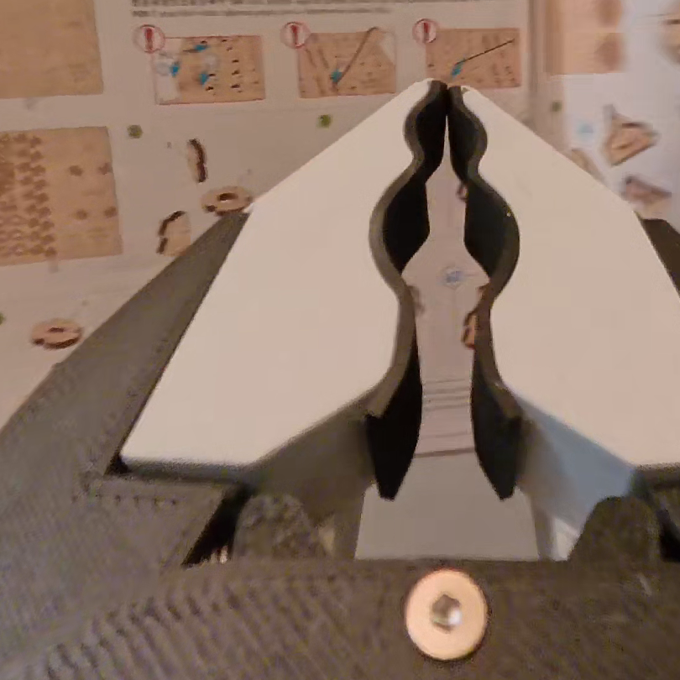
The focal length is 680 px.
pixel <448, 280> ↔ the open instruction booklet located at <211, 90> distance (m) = 0.091
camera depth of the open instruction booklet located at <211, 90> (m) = 0.189
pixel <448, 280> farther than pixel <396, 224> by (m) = 0.115
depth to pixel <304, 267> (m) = 0.089
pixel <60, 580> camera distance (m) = 0.068
